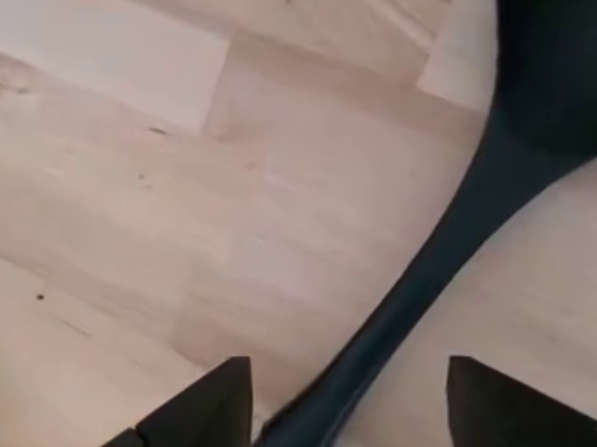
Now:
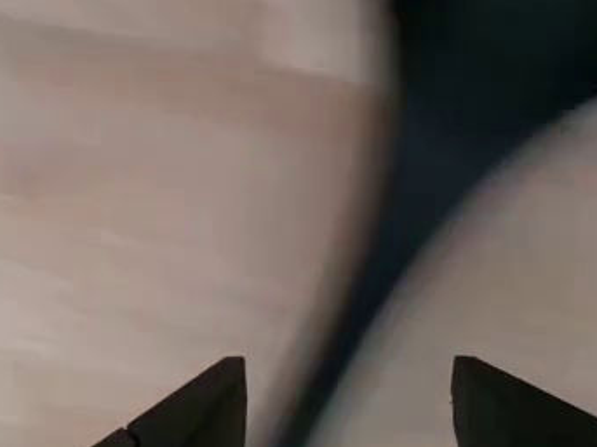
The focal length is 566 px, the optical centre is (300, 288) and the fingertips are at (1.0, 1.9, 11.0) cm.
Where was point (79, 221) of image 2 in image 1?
[264, 166]
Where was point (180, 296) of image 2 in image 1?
[318, 226]
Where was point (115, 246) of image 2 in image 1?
[284, 185]
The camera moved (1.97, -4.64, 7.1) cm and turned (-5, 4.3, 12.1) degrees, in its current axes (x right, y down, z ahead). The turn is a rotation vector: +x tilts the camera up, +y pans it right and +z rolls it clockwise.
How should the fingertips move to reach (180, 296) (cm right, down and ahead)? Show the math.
In image 1: (318, 226)
Lens distortion: small
With the camera's turn undone = (318, 226) rotated by (5, -4.3, -12.1) degrees = (257, 178)
Disparity in y = 178 - 296 = -118 px
Pixels from centre = 178 - 288 = -110 px
Depth = (focal length * move down - pixels from centre * move ahead) / disparity = (566 * (-4.64) - (-110) * 7.1) / (-118) = (-2626.24 - (-781)) / (-118) = -1845.24 / (-118) = 15.6 cm
Right of the camera = (x - centre x) * depth / focal length = (180 - 300) * 15.6 / 566 = -3.3 cm
Down from the camera = (y - centre y) * depth / focal length = (296 - 288) * 15.6 / 566 = 0.2 cm
From the fingertips = (right, down, depth) - fingertips = (-3.3, 0.2, 15.6) - (1.0, 1.9, 11.0) = (-4.3, -1.7, 4.6) cm
Is that point where the fingertips would close? no
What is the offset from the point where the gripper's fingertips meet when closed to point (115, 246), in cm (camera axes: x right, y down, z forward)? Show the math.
In image 1: (284, 185)
Lens distortion: small
With the camera's turn undone = (284, 185) rotated by (5, -4.3, -12.1) degrees = (214, 143)
Disparity in y = 143 - 246 = -103 px
Pixels from centre = 143 - 288 = -145 px
Depth = (focal length * move down - pixels from centre * move ahead) / disparity = (566 * (-4.64) - (-145) * 7.1) / (-103) = (-2626.24 - (-1029.5)) / (-103) = -1596.74 / (-103) = 15.5 cm
Right of the camera = (x - centre x) * depth / focal length = (115 - 300) * 15.5 / 566 = -5.1 cm
Down from the camera = (y - centre y) * depth / focal length = (246 - 288) * 15.5 / 566 = -1.2 cm
From the fingertips = (right, down, depth) - fingertips = (-5.1, -1.2, 15.5) - (1.0, 1.9, 11.0) = (-6.1, -3.1, 4.5) cm
Is that point where the fingertips would close? no
